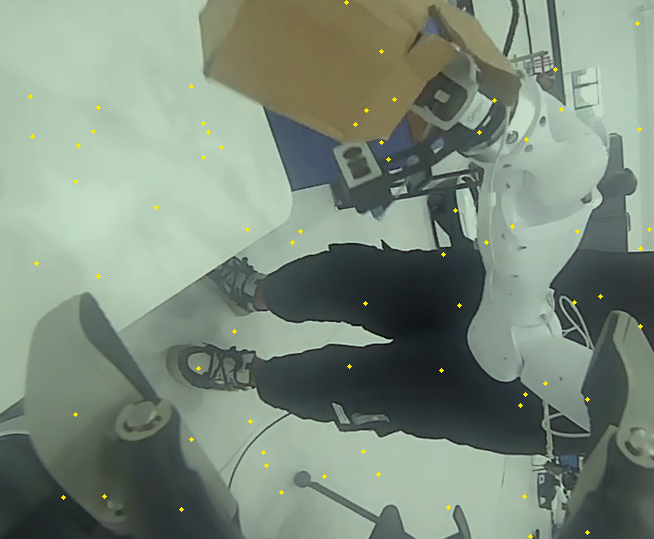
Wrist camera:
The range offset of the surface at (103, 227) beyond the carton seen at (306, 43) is 22.5 centimetres.
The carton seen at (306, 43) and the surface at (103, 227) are 30.7 centimetres apart.
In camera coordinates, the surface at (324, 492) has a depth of 169.3 centimetres.
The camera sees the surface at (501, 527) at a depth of 383.0 centimetres.
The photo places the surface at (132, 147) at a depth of 48.0 centimetres.
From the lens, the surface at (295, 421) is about 175.6 centimetres away.
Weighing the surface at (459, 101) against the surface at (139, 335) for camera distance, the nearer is the surface at (459, 101).
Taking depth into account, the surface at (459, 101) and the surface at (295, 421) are 164.4 centimetres apart.
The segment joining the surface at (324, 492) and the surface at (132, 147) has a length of 158.5 centimetres.
